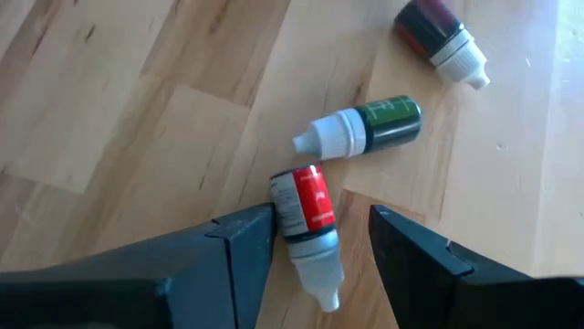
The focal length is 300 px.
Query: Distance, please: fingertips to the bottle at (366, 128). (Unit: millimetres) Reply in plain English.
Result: From the fingertips, the distance to the bottle at (366, 128) comes to 35 millimetres.
